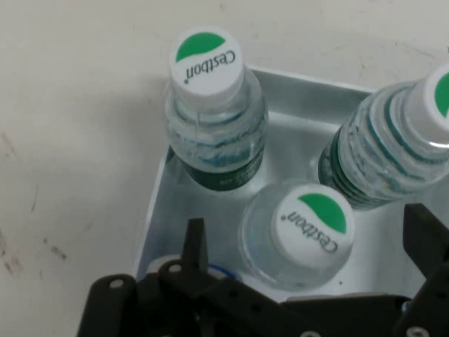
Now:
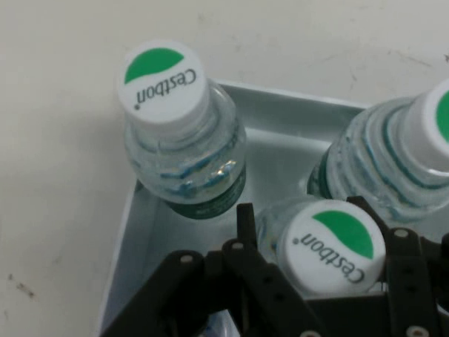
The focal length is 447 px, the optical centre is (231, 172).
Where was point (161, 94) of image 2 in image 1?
[206, 71]
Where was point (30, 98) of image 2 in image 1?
[63, 78]
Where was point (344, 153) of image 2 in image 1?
[354, 132]
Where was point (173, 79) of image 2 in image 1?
[216, 58]
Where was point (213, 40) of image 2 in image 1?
[233, 28]
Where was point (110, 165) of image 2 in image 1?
[136, 142]
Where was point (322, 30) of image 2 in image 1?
[335, 21]
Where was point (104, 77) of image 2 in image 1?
[132, 60]
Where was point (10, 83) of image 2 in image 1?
[45, 63]
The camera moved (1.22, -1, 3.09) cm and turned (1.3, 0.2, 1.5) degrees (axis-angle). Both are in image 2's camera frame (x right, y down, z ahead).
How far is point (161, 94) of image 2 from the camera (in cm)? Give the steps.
In image 1: (206, 71)
Lens distortion: small
With the camera's turn undone = (206, 71) rotated by (-1.3, -0.2, -1.5) degrees = (202, 82)
Parallax in x = 202 - 161 = 41 px
Pixels from centre = 202 - 231 = -29 px
Depth = (focal length * move right - pixels from centre * move ahead) / parallax = (447 * 1.22 - (-29) * 3.09) / 41 = (545.34 - (-89.61)) / 41 = 634.95 / 41 = 15.5 cm
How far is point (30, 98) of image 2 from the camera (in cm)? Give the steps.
In image 1: (63, 78)
Lens distortion: small
With the camera's turn undone = (63, 78) rotated by (-1.3, -0.2, -1.5) degrees = (60, 93)
Parallax in x = 60 - 30 = 30 px
Pixels from centre = 60 - 231 = -171 px
Depth = (focal length * move right - pixels from centre * move ahead) / parallax = (447 * 1.22 - (-171) * 3.09) / 30 = (545.34 - (-528.39)) / 30 = 1073.73 / 30 = 35.8 cm
